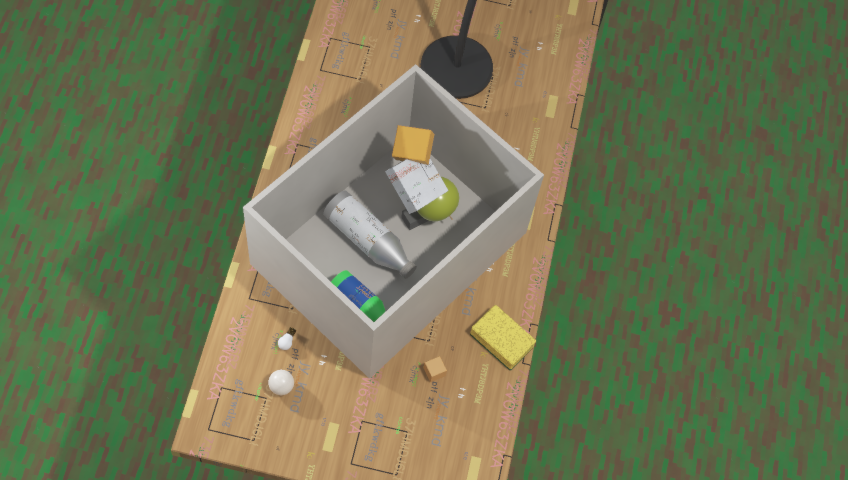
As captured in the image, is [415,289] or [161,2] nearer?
[415,289]

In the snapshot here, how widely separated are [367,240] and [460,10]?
56.6 centimetres

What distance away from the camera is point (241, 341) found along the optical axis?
226.6cm

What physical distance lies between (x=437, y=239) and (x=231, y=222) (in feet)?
2.650

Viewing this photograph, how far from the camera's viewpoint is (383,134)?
2361 millimetres

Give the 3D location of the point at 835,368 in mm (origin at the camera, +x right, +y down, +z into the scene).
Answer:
(928, 290, 2973)

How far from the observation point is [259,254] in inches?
88.39

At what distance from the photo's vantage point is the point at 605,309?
2998mm

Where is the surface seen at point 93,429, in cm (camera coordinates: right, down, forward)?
(-70.1, 40.2, 279.8)

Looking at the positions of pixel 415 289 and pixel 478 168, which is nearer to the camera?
pixel 415 289

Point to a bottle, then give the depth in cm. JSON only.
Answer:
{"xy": [368, 233], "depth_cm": 230.4}

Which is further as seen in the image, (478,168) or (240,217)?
(240,217)

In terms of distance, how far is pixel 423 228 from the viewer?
238.0 centimetres

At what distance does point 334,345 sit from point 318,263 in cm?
15.7

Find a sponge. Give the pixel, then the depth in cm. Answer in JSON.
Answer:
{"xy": [502, 337], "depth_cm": 226.5}

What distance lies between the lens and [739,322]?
300.7 centimetres

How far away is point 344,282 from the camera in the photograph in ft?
7.415

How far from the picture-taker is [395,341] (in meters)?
2.209

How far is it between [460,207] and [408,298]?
367 millimetres
